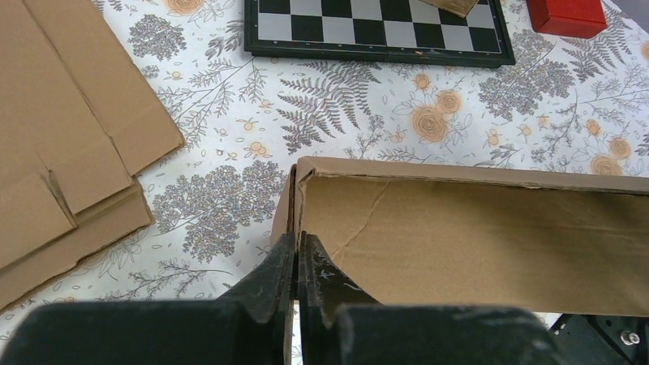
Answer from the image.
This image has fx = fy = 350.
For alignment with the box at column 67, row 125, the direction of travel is left.
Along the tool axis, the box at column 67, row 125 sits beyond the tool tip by 0.182 m.
